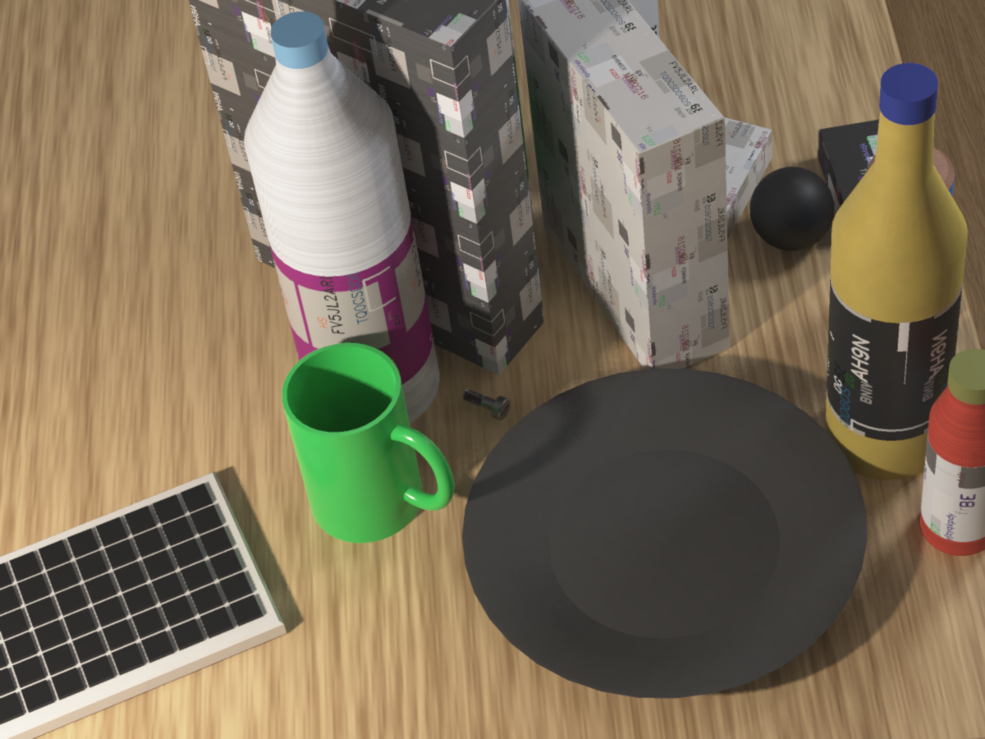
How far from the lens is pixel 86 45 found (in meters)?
1.711

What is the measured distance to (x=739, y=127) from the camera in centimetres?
154.4

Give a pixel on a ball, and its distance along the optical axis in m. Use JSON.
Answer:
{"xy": [791, 208], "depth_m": 1.463}

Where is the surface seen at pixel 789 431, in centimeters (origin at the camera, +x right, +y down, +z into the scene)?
(18.6, 3.9, 138.6)

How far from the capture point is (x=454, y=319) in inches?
56.83

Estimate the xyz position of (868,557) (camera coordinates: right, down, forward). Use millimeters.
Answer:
(228, 114, 1341)

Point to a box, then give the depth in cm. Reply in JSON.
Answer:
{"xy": [630, 176], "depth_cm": 131.3}

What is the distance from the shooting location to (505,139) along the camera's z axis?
133.5 cm

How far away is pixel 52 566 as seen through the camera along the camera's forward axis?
1377 millimetres

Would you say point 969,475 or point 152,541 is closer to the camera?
point 969,475

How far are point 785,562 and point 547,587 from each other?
14.5 centimetres

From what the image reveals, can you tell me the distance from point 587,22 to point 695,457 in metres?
0.280

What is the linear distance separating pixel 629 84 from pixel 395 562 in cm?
32.7

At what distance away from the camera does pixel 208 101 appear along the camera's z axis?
1.657 metres

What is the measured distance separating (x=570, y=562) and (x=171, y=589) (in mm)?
244

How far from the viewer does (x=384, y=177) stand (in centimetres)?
128.4

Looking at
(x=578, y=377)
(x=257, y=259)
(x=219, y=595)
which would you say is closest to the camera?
(x=219, y=595)

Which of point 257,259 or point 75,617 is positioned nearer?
point 75,617

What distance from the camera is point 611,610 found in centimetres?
133.0
